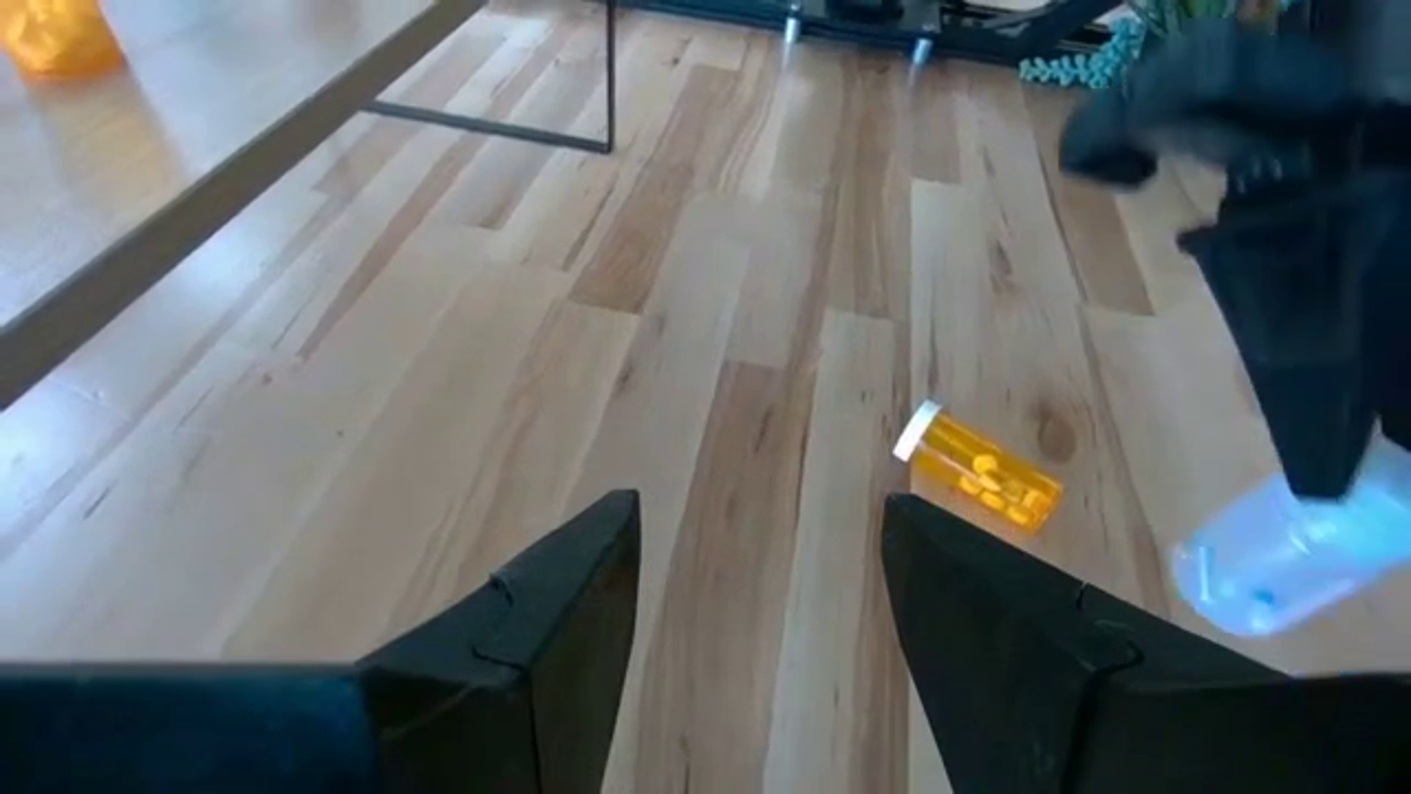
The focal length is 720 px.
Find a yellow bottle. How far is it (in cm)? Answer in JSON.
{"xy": [957, 459], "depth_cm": 29.2}
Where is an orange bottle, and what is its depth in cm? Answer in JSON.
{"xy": [56, 34], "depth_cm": 17.6}
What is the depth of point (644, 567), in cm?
26.4
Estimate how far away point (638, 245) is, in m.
0.392
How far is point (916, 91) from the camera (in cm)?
54.6
